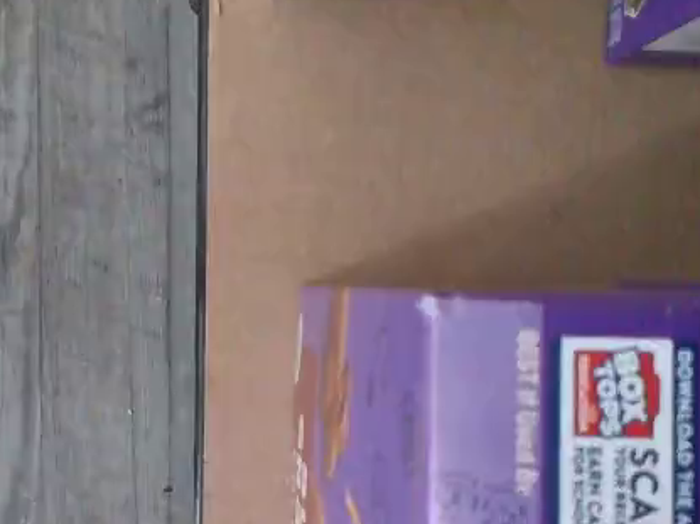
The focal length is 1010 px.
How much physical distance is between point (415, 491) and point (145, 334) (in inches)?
10.60

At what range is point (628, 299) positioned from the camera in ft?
0.389

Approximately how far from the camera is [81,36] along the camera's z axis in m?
0.373

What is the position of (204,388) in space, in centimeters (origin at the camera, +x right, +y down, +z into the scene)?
(-4.5, 3.9, 31.1)

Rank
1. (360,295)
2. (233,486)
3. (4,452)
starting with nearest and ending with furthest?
1. (360,295)
2. (233,486)
3. (4,452)

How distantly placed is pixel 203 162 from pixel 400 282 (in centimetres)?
7.3

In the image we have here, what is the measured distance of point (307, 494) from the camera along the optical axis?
0.231 meters

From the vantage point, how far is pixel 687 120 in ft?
1.073

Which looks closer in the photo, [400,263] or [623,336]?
[623,336]

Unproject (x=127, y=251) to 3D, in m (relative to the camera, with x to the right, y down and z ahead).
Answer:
(-0.083, -0.004, 0.374)

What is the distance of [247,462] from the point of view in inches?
12.24

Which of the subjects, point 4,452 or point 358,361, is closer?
point 358,361

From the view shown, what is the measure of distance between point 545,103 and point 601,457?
22.3 cm

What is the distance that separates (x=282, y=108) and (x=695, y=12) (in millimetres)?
118

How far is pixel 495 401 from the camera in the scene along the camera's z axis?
0.112 m

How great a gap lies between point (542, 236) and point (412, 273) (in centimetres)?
4.2

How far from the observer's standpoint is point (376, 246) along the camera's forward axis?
12.44 inches

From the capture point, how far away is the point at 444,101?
0.318 meters

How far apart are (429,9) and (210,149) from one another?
79 mm

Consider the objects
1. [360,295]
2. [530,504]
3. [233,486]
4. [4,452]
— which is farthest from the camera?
[4,452]

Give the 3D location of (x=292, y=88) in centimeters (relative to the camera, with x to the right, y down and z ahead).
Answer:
(-1.8, -5.3, 31.4)

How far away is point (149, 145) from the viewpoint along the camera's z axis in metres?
0.376

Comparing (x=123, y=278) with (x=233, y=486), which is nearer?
(x=233, y=486)
